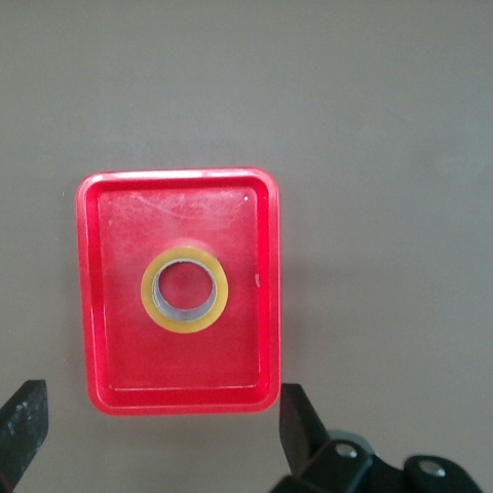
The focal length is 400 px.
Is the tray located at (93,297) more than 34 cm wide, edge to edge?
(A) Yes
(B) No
(B)
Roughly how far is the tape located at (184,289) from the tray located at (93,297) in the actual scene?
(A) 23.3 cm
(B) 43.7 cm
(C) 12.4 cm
(C)
